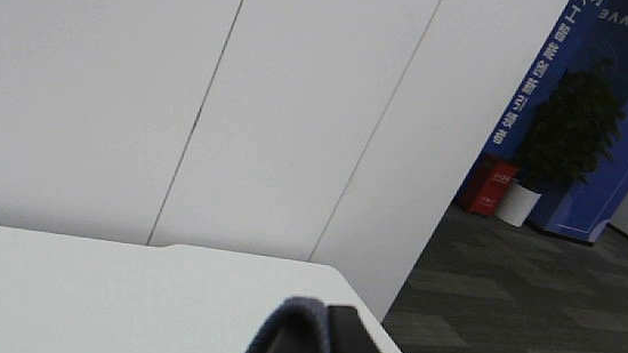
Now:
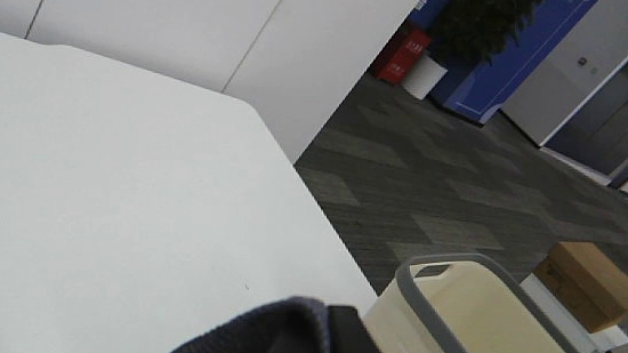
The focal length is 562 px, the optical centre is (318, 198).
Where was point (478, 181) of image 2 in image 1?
[598, 304]
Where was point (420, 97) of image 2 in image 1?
[518, 224]
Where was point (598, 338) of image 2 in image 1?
out of view
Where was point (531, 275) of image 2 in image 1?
out of view
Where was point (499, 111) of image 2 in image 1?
[609, 226]
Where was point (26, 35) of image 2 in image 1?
[148, 242]
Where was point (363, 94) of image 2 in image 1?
[457, 230]
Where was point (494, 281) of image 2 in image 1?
out of view
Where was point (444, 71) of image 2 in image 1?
[538, 196]
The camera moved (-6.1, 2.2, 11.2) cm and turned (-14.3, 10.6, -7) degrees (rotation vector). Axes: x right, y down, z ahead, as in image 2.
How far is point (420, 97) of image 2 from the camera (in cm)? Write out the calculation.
In image 1: (518, 224)
Lens distortion: small
With the camera's turn undone = (518, 224) rotated by (14.3, -10.6, 7) degrees = (413, 102)
Parallax in x = 413 − 420 = -7 px, too small to triangulate
Depth ≈ 530.3 cm
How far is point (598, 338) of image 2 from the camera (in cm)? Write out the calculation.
In image 1: out of view, so can't triangulate
Depth ≈ 189.7 cm
